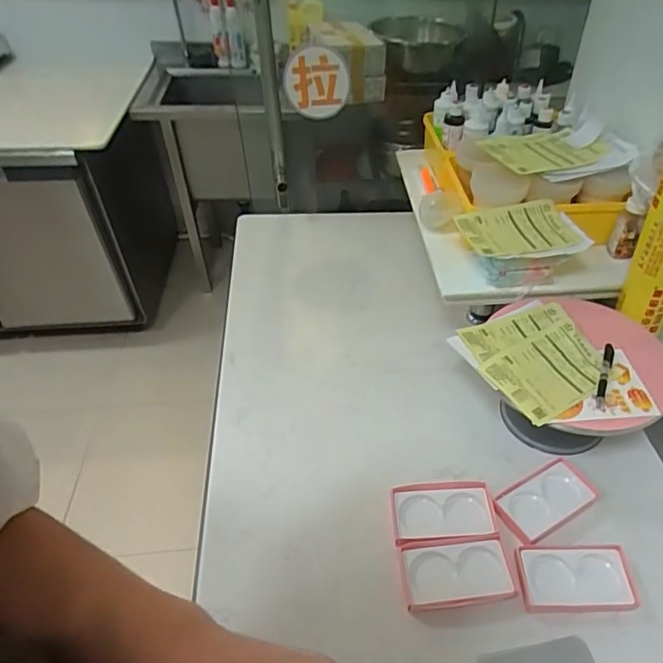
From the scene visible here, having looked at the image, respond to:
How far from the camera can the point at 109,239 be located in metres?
2.01

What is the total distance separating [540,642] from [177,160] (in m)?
2.21

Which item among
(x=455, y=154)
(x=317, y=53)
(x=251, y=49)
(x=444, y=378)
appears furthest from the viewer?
(x=251, y=49)

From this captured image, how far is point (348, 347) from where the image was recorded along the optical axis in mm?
1011

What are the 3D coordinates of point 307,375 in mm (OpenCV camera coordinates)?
(-40, 83, 958)

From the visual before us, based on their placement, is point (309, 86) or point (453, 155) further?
point (309, 86)

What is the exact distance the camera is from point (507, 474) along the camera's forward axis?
2.488 feet

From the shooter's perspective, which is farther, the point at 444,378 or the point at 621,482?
the point at 444,378

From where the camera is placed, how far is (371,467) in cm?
80.5

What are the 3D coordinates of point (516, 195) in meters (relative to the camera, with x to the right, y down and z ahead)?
(0.330, -0.238, 0.932)

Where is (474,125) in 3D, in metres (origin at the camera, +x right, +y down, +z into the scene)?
(0.293, -0.411, 1.091)

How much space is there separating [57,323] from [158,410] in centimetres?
53.6

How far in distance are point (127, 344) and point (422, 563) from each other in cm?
199.3

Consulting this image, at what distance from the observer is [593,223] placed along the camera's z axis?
951mm

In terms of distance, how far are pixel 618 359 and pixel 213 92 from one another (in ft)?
6.82

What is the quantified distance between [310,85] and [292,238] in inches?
12.79

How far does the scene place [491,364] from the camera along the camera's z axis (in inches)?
28.93

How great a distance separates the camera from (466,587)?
62.0 cm

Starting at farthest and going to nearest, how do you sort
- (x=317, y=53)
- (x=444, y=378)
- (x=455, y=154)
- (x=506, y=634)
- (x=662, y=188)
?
(x=317, y=53) > (x=455, y=154) > (x=444, y=378) > (x=662, y=188) > (x=506, y=634)

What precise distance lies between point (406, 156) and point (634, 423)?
863 millimetres

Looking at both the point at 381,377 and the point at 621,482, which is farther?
the point at 381,377

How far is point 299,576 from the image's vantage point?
2.163 feet

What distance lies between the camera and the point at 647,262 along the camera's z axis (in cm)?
77.2
